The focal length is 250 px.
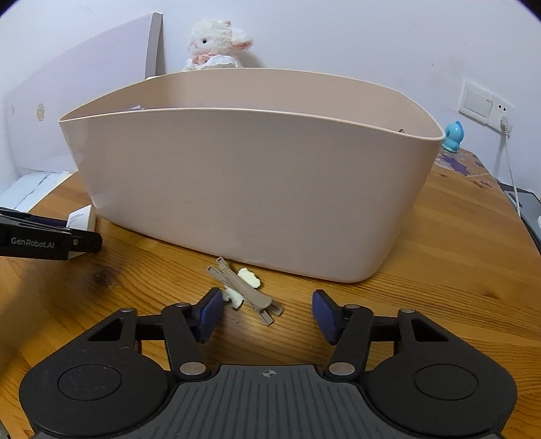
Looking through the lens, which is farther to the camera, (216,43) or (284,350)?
(216,43)

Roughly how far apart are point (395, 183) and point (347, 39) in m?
0.534

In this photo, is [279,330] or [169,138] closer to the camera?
[169,138]

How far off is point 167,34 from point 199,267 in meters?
0.714

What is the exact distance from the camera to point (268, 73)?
25.9 centimetres

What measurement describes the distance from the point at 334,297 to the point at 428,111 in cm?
55.5

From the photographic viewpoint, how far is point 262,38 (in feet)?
1.549

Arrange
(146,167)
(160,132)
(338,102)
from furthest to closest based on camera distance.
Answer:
(338,102) → (146,167) → (160,132)

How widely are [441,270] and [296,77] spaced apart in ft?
0.851

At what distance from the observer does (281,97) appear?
10.75 inches

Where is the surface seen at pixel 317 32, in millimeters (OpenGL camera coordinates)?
(108, 466, -428)

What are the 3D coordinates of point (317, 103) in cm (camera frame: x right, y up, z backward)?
(5.6, 15.8, -26.5)

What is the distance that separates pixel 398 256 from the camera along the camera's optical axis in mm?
205

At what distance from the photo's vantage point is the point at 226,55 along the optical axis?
0.448 m

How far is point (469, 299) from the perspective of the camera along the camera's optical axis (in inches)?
6.59

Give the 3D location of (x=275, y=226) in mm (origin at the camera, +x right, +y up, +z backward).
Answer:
(3, 6, -146)

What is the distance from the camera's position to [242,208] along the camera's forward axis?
142 mm

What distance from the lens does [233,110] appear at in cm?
9.9

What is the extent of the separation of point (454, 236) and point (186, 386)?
0.954ft

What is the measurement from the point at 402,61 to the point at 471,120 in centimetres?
22.3

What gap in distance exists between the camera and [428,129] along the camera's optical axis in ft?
0.427

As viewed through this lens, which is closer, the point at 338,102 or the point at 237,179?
the point at 237,179

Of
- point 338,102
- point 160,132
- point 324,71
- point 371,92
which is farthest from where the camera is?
point 324,71
